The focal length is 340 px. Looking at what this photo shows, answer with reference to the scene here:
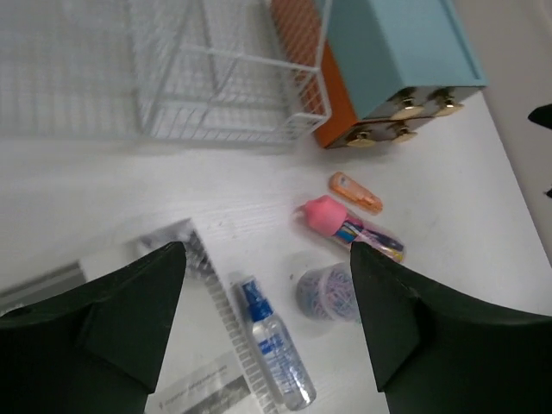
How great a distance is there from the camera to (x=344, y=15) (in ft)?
1.21

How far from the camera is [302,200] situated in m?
0.41

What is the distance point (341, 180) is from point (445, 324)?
0.38 metres

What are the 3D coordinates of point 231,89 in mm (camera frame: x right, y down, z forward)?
(-57, -150, 412)

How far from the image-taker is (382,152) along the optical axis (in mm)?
509

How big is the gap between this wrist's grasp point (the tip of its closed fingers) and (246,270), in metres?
0.21

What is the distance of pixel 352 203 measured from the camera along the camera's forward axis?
45.1cm

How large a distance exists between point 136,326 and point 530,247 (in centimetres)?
73.9

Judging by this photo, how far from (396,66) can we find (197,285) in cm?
28.3

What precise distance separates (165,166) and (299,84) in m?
0.20

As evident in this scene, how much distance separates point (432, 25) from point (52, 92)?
417mm

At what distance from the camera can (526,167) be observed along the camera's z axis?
666mm

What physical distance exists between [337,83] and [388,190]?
177 mm

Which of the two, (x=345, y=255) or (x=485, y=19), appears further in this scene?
(x=485, y=19)

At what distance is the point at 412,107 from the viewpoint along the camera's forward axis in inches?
14.44

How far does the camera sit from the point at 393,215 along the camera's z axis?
0.48 metres

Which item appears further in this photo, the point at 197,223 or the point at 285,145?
the point at 285,145

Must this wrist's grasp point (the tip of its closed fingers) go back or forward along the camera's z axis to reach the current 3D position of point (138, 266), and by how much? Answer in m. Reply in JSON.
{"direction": "back", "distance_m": 0.039}

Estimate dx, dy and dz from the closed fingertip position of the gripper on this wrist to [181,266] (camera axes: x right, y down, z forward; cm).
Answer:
(-3.7, 0.8, -0.2)

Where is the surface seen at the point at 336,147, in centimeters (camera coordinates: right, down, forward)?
(8.1, -8.8, 46.7)

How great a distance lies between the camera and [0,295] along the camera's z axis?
255 mm

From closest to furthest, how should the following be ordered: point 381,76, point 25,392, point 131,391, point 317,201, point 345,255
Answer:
point 25,392
point 131,391
point 381,76
point 317,201
point 345,255

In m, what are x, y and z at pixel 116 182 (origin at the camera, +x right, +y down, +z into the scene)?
(-0.155, -0.028, 0.320)

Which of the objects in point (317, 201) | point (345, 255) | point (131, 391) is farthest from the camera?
point (345, 255)

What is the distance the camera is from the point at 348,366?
1.243 ft

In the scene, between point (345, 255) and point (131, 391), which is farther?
point (345, 255)

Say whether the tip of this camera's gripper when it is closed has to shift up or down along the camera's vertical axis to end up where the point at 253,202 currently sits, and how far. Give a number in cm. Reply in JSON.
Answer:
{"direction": "up", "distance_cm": 2.7}
